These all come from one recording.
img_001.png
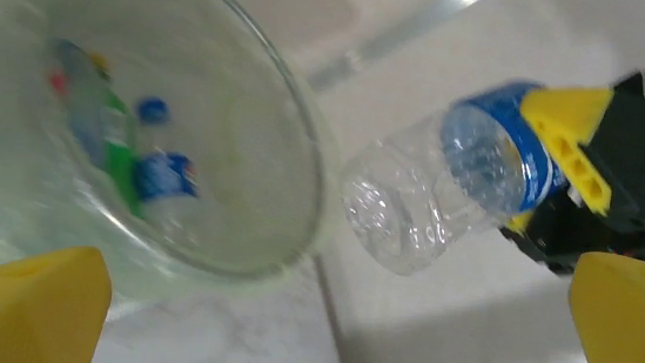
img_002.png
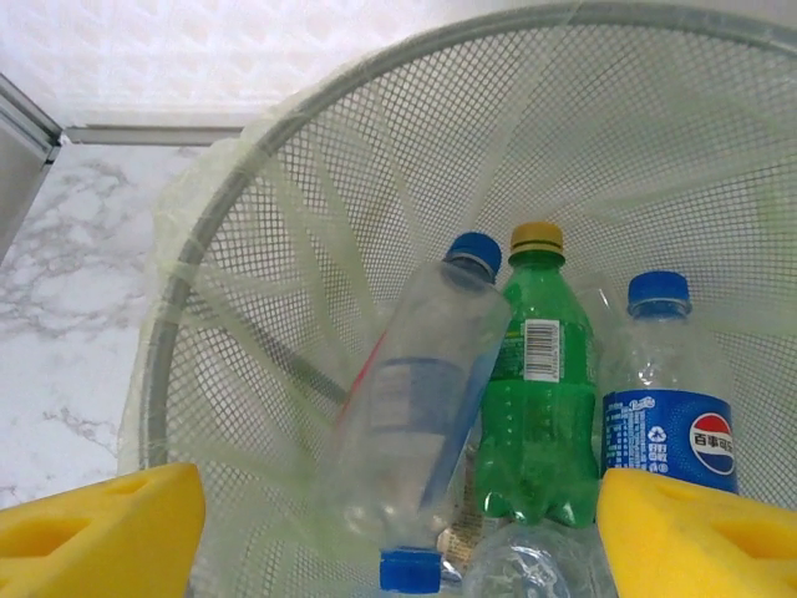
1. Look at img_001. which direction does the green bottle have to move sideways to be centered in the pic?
right
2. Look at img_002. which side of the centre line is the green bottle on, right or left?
right
